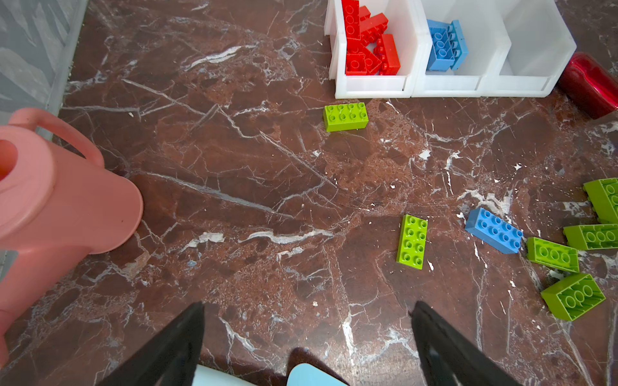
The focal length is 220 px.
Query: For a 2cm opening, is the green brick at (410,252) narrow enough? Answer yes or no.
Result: no
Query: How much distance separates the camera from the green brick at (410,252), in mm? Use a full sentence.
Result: The estimated depth of the green brick at (410,252) from the camera is 290mm.
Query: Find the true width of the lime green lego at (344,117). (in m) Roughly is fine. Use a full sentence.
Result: Measured across, the lime green lego at (344,117) comes to 0.04m.
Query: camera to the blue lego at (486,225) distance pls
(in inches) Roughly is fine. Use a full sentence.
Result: The camera sees the blue lego at (486,225) at a depth of 12in.
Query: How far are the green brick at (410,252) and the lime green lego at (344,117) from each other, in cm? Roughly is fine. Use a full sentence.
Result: The Euclidean distance from the green brick at (410,252) to the lime green lego at (344,117) measures 20cm.
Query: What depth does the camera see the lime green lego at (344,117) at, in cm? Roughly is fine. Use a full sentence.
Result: Relative to the camera, the lime green lego at (344,117) sits at a depth of 33cm.
